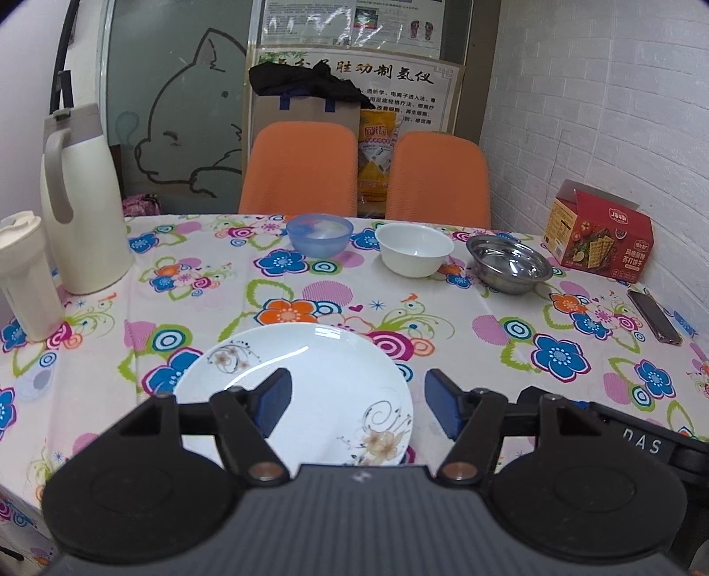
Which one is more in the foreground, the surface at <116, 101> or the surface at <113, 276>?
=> surface at <113, 276>
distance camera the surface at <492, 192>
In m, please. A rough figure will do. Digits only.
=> 1.27
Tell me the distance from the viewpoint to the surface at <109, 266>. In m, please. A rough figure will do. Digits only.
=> 0.35
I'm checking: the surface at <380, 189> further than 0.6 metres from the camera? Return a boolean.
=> True
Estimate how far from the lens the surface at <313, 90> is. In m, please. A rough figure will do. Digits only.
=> 1.04
